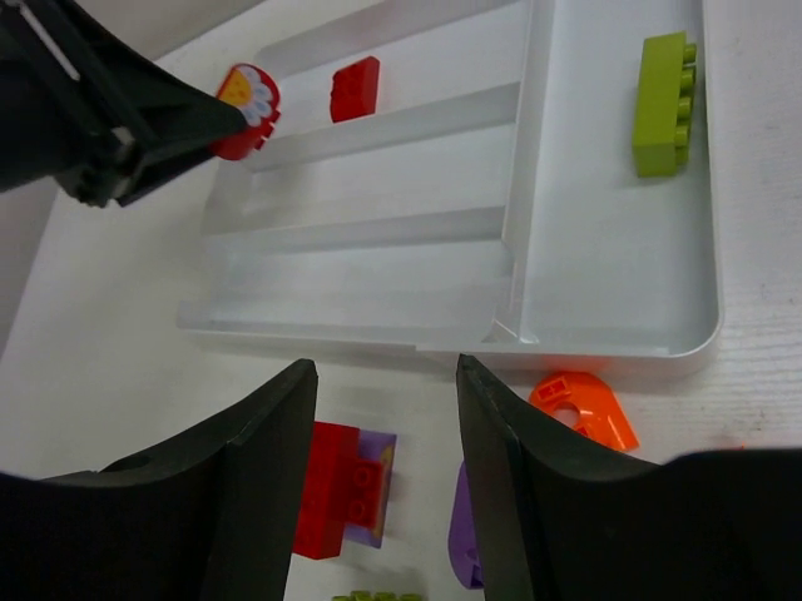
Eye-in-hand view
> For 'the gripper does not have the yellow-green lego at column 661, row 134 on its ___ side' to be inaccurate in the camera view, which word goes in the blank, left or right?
right
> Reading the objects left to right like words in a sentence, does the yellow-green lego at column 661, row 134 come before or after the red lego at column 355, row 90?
after
